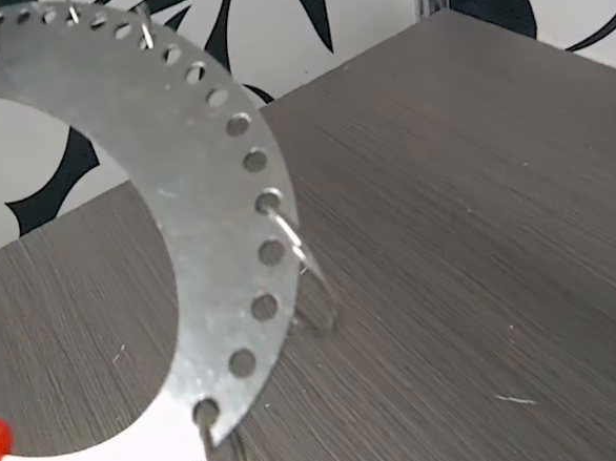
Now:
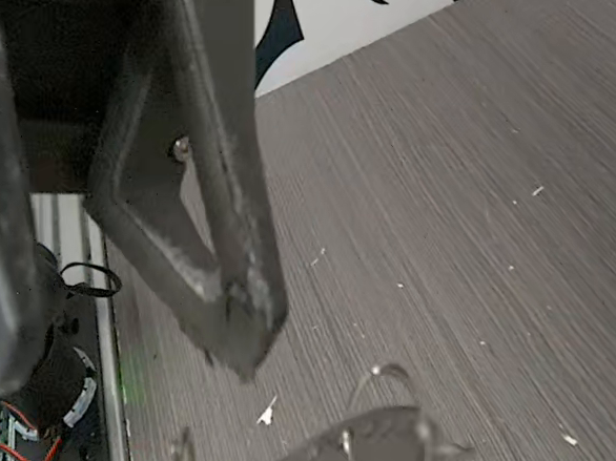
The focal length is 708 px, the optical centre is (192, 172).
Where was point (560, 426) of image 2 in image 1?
out of view
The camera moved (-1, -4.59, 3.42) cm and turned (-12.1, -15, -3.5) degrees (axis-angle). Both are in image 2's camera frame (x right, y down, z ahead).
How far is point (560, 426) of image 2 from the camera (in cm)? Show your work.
Same point in image 1: out of view, so can't triangulate
Depth ~ 39.6 cm
